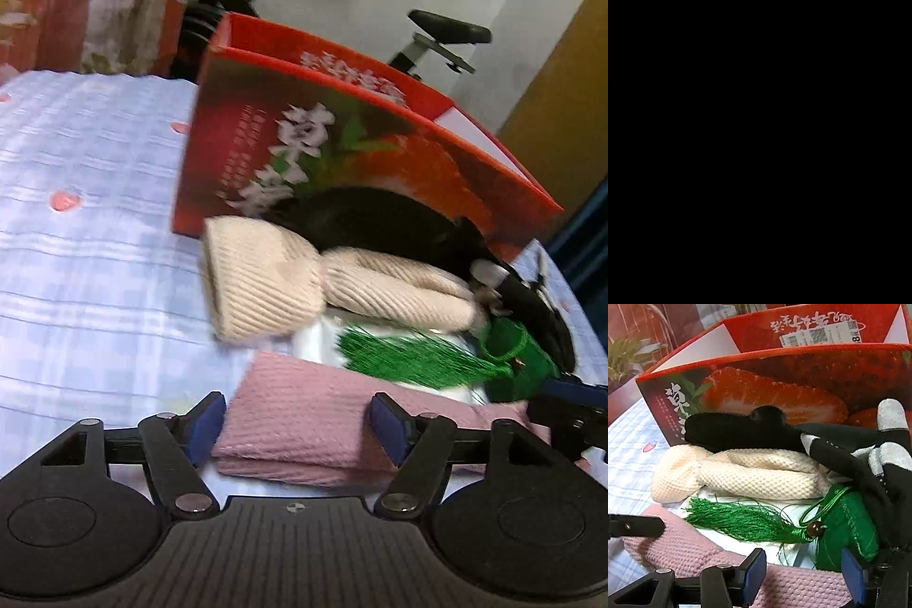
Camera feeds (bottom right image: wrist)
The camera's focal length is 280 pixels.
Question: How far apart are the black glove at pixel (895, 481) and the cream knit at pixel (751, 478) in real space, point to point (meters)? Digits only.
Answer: 0.129

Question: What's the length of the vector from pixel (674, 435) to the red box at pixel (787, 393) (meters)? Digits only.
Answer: 0.177

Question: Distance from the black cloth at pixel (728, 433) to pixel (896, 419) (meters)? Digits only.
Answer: 0.161

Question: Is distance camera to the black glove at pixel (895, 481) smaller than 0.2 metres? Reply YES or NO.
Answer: YES.

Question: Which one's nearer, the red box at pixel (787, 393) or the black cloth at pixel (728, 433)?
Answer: red box

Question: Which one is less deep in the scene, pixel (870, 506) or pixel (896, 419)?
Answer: pixel (870, 506)

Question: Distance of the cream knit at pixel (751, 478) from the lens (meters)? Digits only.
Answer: 0.248

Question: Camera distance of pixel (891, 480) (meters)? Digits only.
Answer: 0.159

